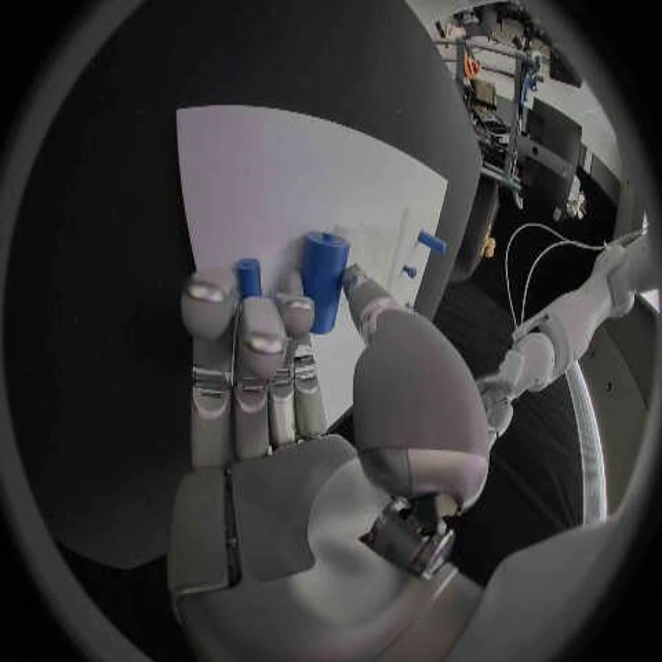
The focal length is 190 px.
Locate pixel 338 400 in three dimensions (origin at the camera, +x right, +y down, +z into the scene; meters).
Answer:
(0.024, 0.100, 0.324)

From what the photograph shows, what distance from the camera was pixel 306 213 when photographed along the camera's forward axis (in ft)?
0.40

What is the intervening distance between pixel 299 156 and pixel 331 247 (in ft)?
0.17

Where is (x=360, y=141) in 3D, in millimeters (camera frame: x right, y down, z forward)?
(28, -121, 117)

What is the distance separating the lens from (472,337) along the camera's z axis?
4.825ft

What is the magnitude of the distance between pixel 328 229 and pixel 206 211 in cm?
9.2

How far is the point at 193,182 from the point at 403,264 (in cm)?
25.5

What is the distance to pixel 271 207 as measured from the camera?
103mm

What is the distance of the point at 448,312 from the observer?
1659 mm

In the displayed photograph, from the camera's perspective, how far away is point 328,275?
126mm

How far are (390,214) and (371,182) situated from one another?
0.163 ft

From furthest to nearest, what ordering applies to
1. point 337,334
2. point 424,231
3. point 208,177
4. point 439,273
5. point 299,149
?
point 439,273
point 424,231
point 337,334
point 299,149
point 208,177

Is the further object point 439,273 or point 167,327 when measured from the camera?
point 439,273

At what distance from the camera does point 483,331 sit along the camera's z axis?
156.0 centimetres

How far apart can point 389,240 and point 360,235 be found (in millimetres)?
60

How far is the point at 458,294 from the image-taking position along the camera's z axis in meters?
1.96

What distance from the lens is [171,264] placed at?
0.262 ft

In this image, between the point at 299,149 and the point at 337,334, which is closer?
the point at 299,149

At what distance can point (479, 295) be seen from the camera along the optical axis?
2.09 meters

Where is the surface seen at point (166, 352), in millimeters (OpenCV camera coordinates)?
(-105, 11, 96)

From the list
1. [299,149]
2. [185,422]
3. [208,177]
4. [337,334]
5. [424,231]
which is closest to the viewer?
[208,177]

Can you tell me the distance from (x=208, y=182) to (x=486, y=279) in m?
3.35

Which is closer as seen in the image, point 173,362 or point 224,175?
point 224,175
